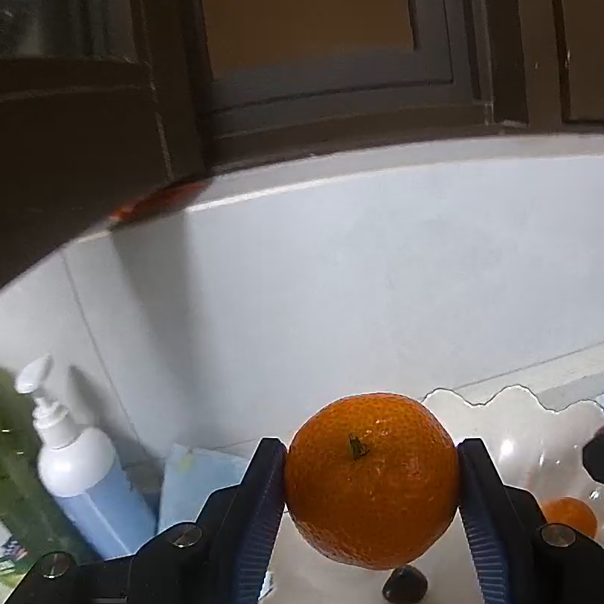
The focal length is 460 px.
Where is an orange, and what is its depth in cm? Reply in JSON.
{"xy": [373, 482], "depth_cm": 9.5}
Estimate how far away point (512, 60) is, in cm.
34.2
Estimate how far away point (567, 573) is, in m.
0.065
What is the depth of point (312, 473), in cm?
10.0
